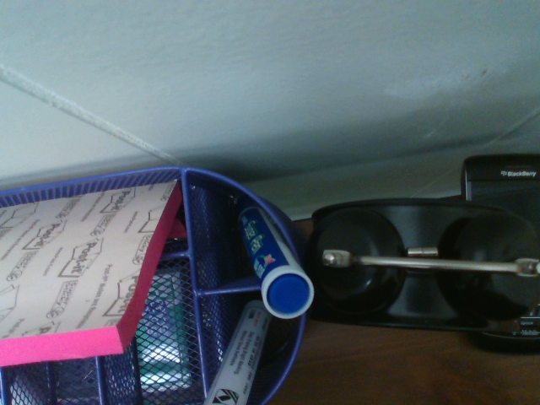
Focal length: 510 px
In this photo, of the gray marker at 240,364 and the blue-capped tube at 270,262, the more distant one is the gray marker.
